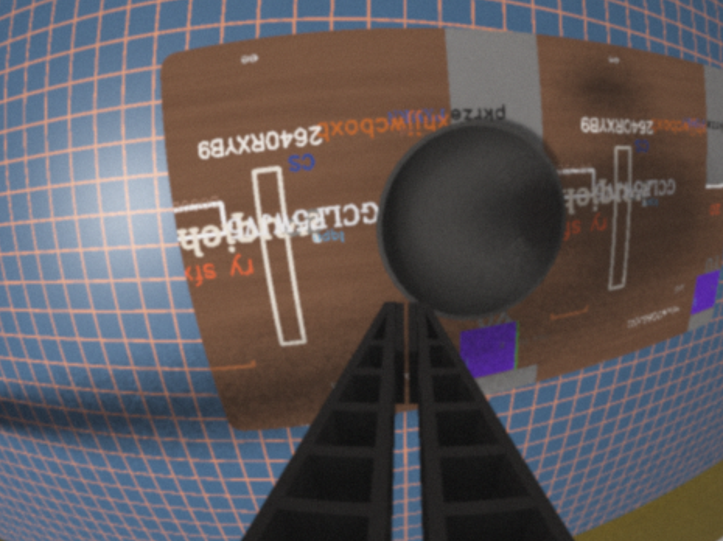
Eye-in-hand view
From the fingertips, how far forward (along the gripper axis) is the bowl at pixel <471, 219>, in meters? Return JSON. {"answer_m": 0.139}
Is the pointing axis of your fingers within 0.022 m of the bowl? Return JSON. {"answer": false}
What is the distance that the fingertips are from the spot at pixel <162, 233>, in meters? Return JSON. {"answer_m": 0.182}
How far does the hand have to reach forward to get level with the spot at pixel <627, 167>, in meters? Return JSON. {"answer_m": 0.172}
